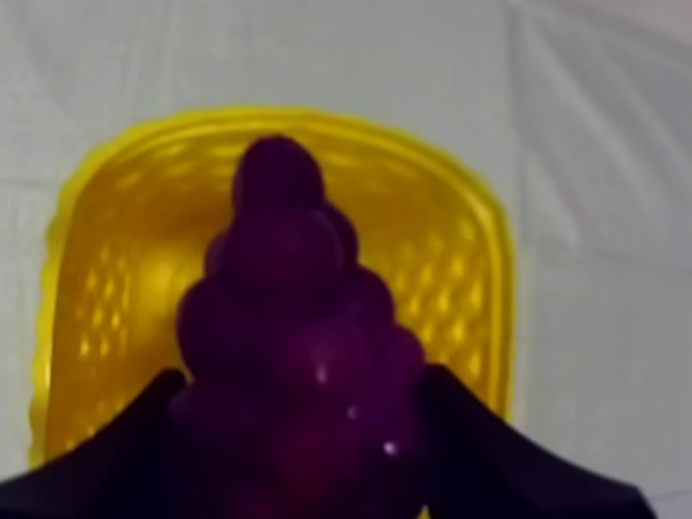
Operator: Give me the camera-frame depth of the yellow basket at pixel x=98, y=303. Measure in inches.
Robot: around 9.0 inches
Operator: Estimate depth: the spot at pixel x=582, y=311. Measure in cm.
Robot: around 34.3 centimetres
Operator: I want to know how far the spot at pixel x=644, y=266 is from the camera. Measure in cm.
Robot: around 36.1 centimetres
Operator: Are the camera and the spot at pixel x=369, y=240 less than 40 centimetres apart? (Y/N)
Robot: Y
